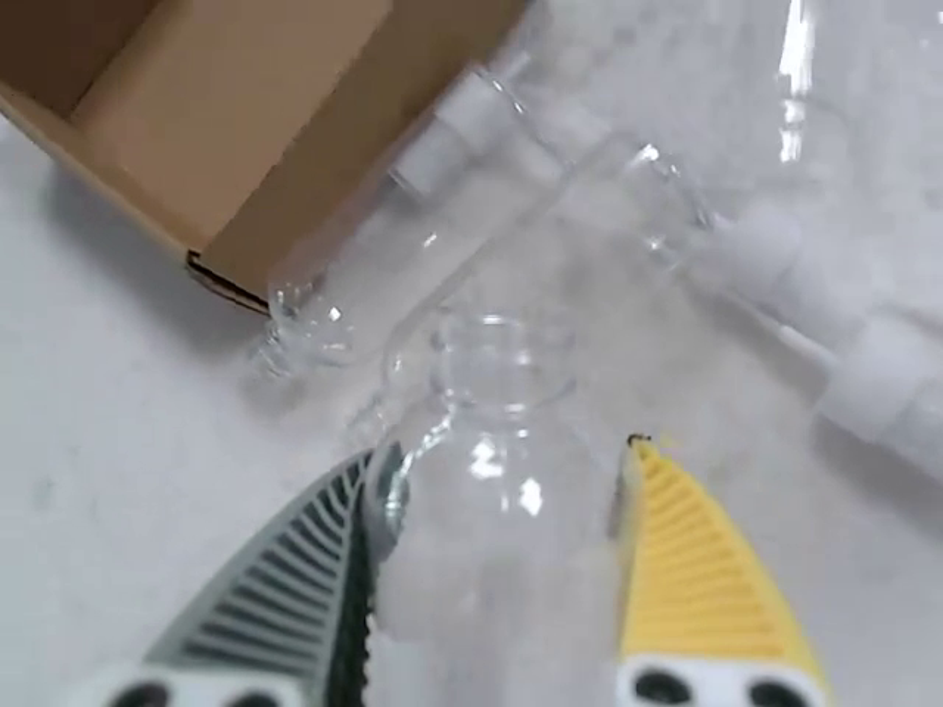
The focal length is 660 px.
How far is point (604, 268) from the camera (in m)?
0.201
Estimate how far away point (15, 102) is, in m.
0.257
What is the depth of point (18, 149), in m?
0.289
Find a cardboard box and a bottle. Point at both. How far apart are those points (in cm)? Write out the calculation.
Cardboard box: pixel (227, 118), depth ≈ 26.7 cm
Bottle: pixel (498, 529), depth ≈ 9.8 cm
Gap in the image plane ≈ 15.8 cm
Depth gap = 26.7 - 9.8 = 16.9 cm
Distance = √(gap in the image plane² + depth gap²) = √(15.8² + 16.9²) = 23.1 cm
